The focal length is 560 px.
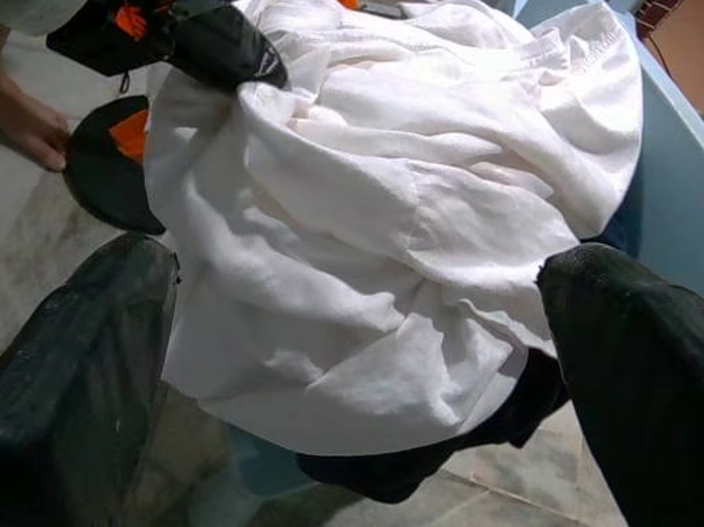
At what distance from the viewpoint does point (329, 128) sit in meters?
0.26

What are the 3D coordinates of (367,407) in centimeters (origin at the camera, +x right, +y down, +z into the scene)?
(0.7, 6.5, 25.7)

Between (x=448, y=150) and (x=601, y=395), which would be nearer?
(x=601, y=395)

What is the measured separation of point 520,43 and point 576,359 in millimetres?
376

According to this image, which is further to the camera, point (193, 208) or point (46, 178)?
point (46, 178)

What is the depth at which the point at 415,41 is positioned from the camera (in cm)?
33.7

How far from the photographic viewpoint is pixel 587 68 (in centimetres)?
41.1

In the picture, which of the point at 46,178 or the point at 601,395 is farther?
the point at 46,178

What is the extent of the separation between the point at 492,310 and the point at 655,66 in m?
0.31

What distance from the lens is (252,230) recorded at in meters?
0.25

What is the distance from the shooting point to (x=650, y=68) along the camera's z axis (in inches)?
17.43

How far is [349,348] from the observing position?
10.01 inches

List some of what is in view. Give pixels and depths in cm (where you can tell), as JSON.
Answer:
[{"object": "dark garment", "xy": [431, 467]}, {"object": "white garment", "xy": [390, 196], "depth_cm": 24.1}]

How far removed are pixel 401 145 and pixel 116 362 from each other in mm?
204

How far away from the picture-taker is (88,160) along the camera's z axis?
958mm

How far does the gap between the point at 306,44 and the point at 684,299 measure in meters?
0.25

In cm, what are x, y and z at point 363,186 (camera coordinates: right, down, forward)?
(0.5, -3.3, 24.0)

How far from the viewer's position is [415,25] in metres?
0.38
